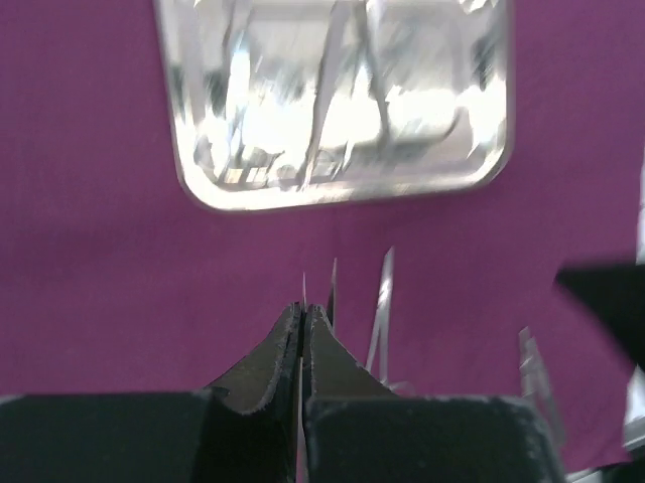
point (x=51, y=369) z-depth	25.6cm
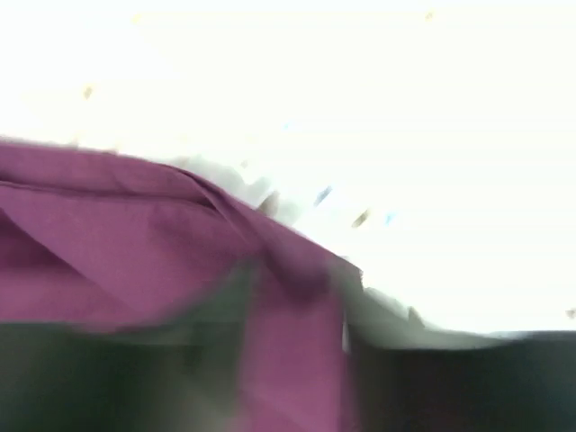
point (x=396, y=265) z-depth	27.3cm
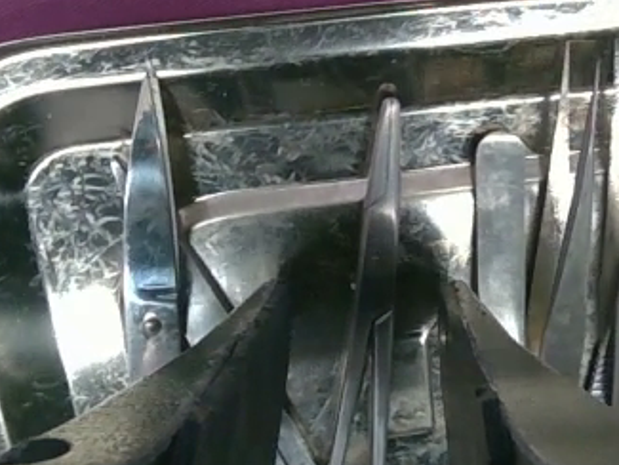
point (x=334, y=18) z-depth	13.9cm
